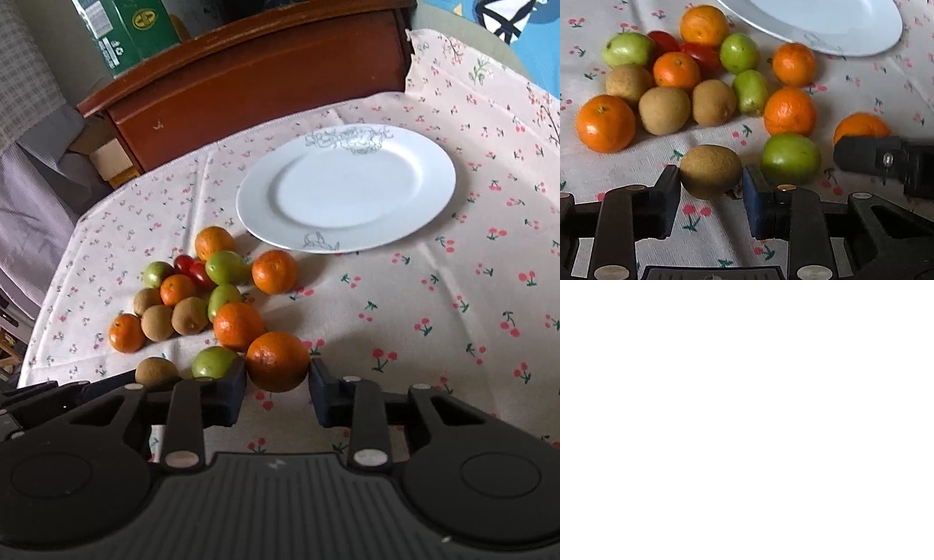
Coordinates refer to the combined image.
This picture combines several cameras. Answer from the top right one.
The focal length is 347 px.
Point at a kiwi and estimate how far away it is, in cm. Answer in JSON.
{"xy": [710, 170], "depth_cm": 14.4}
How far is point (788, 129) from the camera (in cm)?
19.1
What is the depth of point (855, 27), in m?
0.301
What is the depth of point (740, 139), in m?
0.204
